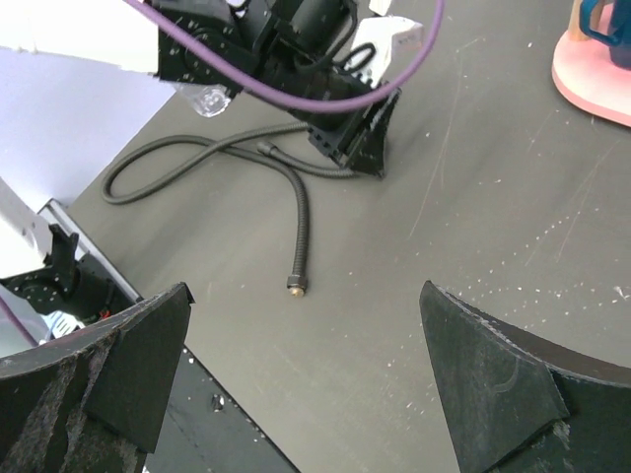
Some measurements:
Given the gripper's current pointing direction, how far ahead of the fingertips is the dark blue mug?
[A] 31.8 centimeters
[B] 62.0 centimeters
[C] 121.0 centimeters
A
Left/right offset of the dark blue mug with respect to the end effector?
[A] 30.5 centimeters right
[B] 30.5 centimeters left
A
